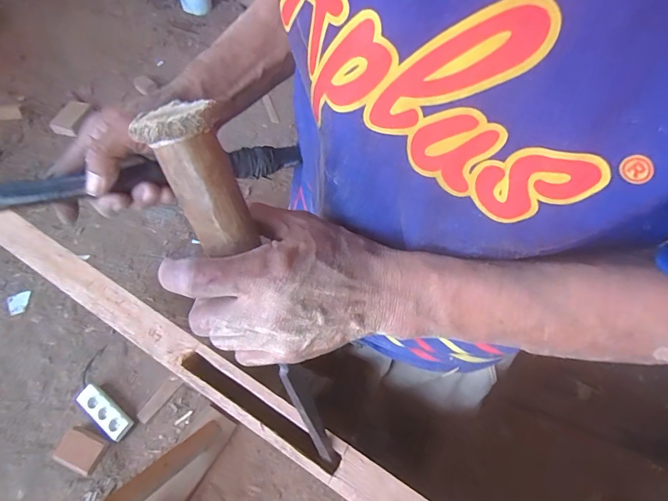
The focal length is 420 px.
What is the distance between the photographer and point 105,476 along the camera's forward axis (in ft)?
3.69

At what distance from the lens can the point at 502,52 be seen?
15.1cm

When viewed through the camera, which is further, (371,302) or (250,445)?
(250,445)

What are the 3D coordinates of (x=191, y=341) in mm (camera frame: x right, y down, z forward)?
(-141, 90, 412)

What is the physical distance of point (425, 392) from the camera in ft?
1.62

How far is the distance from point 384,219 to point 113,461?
1236 mm

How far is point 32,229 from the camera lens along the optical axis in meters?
0.47

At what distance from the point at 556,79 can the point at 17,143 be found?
7.941 ft

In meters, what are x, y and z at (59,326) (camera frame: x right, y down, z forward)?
(-0.916, 0.252, 1.387)

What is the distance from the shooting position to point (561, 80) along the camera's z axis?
0.15 meters

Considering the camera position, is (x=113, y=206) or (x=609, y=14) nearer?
(x=609, y=14)

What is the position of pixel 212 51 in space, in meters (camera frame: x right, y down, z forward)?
(-0.110, -0.180, 0.377)

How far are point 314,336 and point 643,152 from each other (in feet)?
0.61

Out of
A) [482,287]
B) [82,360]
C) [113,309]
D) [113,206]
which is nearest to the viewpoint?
[482,287]

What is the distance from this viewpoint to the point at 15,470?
1.15 metres

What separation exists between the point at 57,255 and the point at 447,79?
0.46 m

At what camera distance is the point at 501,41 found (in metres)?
0.15

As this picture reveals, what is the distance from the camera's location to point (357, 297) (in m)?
0.26

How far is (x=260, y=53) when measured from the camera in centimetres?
38.8

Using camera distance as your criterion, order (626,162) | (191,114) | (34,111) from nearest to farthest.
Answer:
1. (626,162)
2. (191,114)
3. (34,111)

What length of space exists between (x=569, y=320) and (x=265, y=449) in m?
1.07

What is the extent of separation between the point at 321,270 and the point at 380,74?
0.11m

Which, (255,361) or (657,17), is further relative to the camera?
(255,361)
